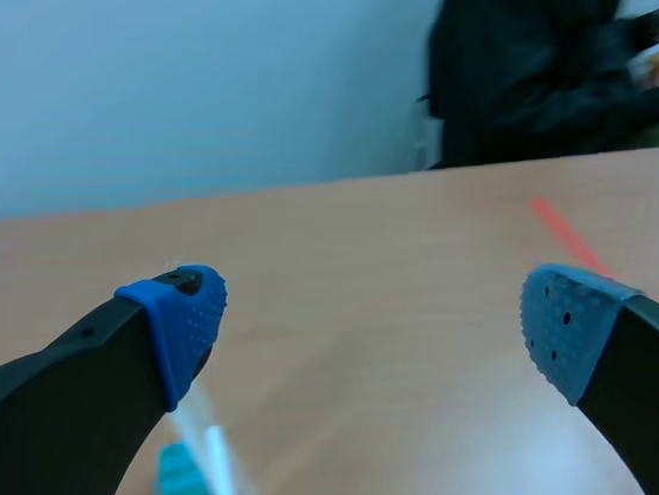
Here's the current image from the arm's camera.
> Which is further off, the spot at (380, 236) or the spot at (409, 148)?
the spot at (409, 148)
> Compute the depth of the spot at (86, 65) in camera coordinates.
70.7 cm
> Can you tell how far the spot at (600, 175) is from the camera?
53.6 cm
